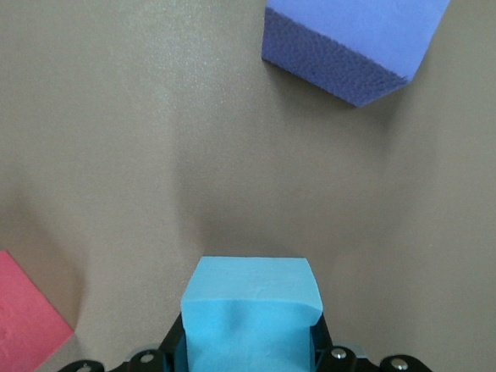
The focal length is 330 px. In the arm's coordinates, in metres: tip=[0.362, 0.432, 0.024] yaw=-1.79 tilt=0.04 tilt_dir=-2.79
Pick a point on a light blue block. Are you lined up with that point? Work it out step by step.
Light blue block: at (248, 327)
Where the gripper would land: (251, 324)
Offset right in the image ≈ 0.000 m
Offset up in the image ≈ 0.017 m
Image right, in the arm's axes = (cos(yaw), sin(yaw)) = (cos(-1.79), sin(-1.79)) = (-0.217, -0.976)
Image up, in the arm's axes = (-sin(yaw), cos(yaw)) = (0.976, -0.217)
Move = offset right × image right + offset up × image up = 0.000 × (-0.217, -0.976) + 0.017 × (0.976, -0.217) = (0.017, -0.004) m
New position = tip + move = (0.362, 0.432) + (0.017, -0.004) = (0.379, 0.428) m
Distance to move = √(0.017² + (-0.004)²) = 0.017 m
Lined up (within 0.02 m)? 0.017 < 0.02, so yes
